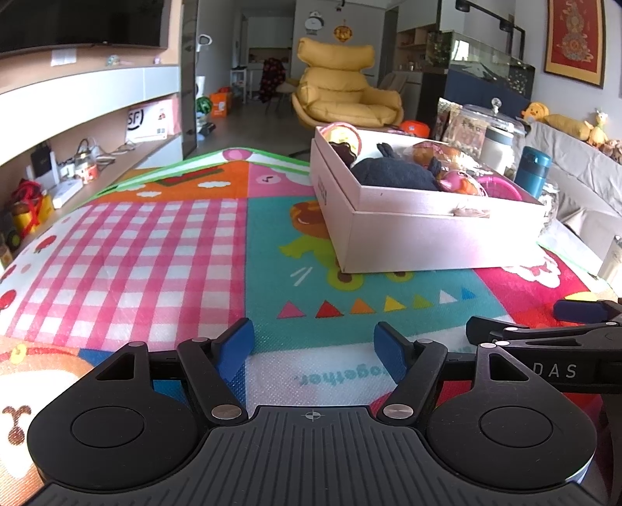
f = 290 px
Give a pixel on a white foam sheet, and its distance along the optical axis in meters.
No white foam sheet in view, so I can't say.
At which pixel can you see the colourful play mat, and how far away, in meters?
(155, 253), 0.211 meters
Locate a dark plush toy and estimate the distance from the camera (meters).
(393, 171), 0.219 meters
